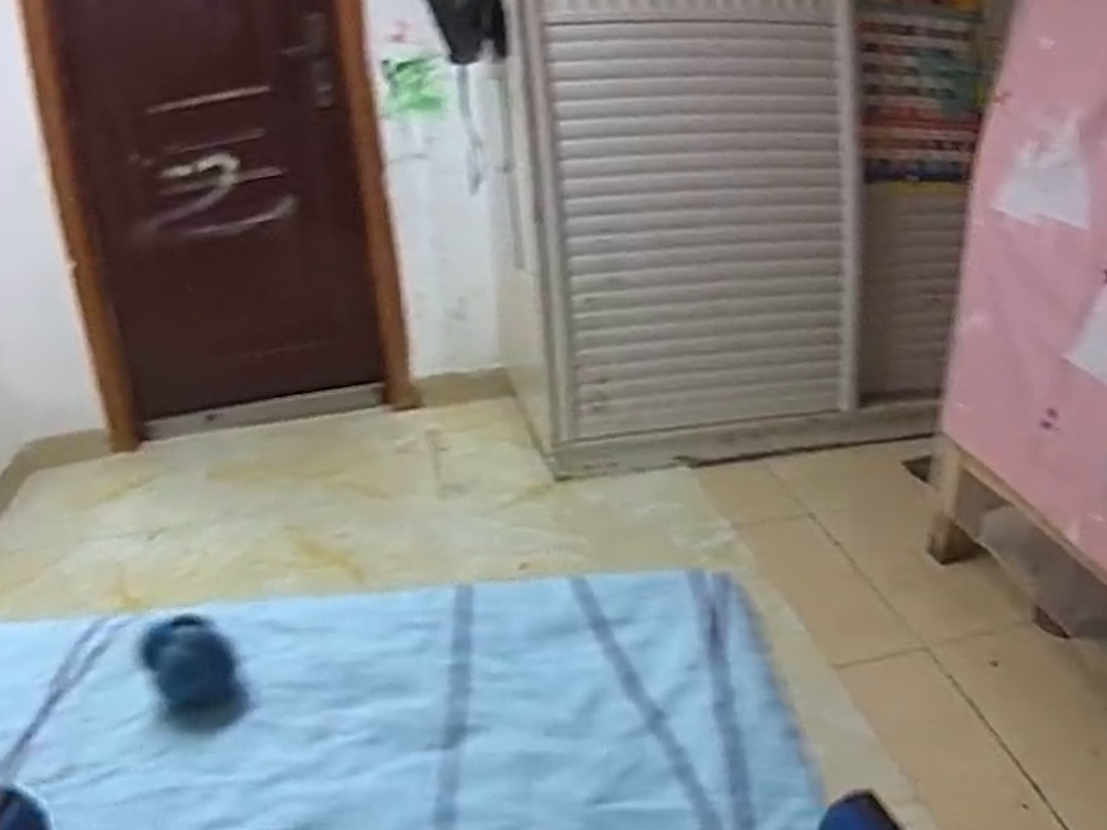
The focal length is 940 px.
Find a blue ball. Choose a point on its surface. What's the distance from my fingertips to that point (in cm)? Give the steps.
Where the fingertips would meet: pixel (438, 808), depth: about 12.9 cm
Blue ball: pixel (190, 657), depth: about 32.9 cm
Ahead = object depth - fingertip depth = 32.9 - 12.9 = 20.0 cm
Right of the fingertips: about -8.7 cm
Down from the fingertips: about 0.2 cm
Straight-line distance = sqrt(ahead^2 + right^2 + down^2) = sqrt(20.0^2 + (-8.7)^2 + 0.2^2) = 21.8 cm
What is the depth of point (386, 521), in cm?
206.3
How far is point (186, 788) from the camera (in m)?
0.300
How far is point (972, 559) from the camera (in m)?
1.642
